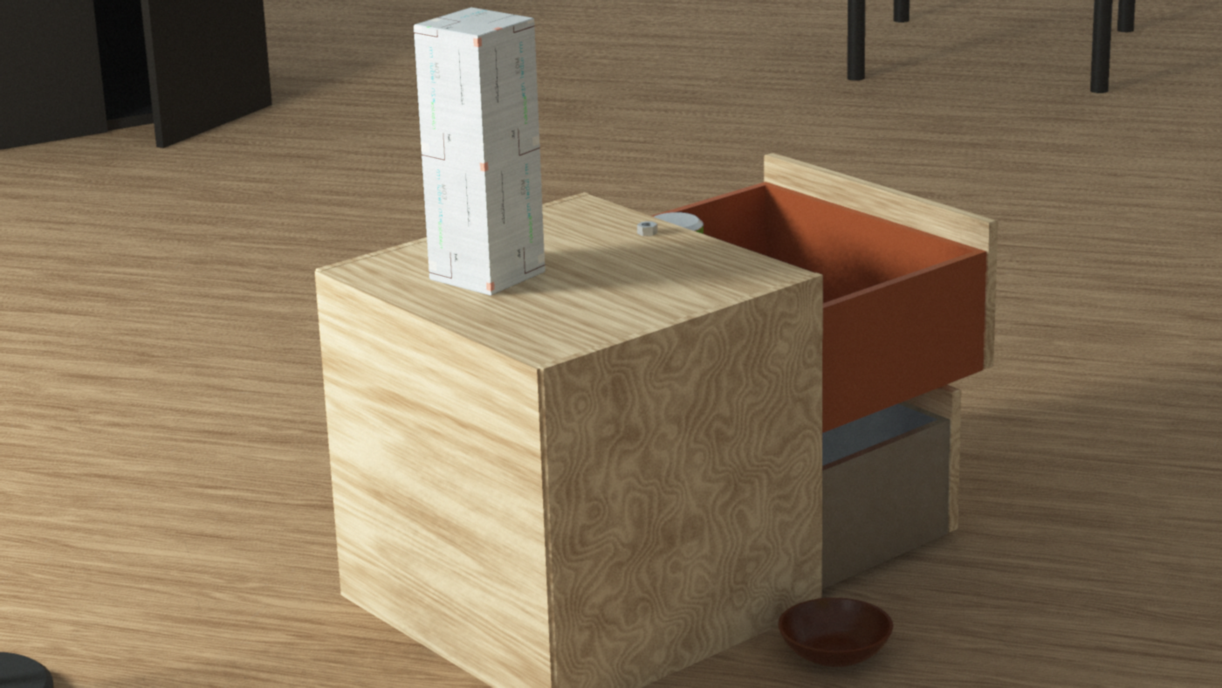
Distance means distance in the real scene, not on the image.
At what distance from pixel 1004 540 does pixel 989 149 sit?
1.252 metres

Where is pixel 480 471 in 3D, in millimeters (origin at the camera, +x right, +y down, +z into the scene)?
(-107, 105, 1954)

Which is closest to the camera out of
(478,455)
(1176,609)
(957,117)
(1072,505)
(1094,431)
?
(478,455)

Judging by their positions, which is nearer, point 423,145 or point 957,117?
point 423,145

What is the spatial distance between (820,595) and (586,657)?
27.3 cm

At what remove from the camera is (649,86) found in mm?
3773

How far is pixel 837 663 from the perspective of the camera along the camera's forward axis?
2022 mm

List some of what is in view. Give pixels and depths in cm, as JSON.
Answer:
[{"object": "bowl", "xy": [835, 630], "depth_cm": 208.9}]

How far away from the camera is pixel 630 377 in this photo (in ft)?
6.283

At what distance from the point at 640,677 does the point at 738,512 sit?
0.163 meters

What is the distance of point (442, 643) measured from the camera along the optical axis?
6.807 ft

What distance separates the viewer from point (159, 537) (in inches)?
91.27

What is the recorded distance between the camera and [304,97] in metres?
3.778

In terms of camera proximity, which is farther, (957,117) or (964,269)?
(957,117)

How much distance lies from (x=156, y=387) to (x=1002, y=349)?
952 millimetres

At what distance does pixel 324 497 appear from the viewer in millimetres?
2392

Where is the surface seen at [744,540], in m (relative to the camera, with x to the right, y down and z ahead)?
(0.115, 0.169, 2.056)

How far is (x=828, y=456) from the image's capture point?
7.706ft
